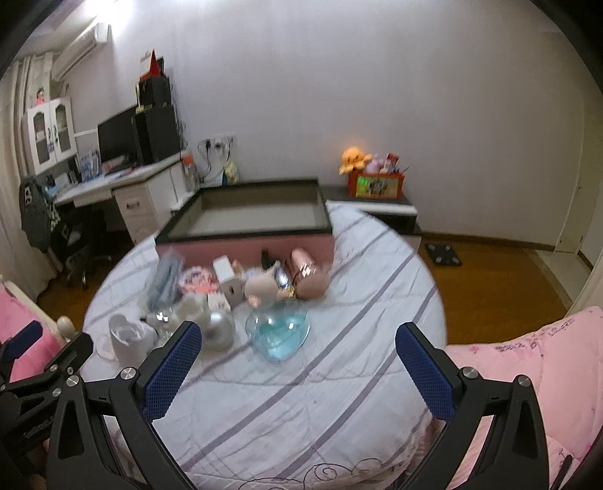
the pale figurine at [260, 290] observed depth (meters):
0.255
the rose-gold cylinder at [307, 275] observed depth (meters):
0.269
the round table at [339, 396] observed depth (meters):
0.183
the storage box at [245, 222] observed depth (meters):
0.451
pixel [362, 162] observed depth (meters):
1.211
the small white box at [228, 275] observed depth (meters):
0.279
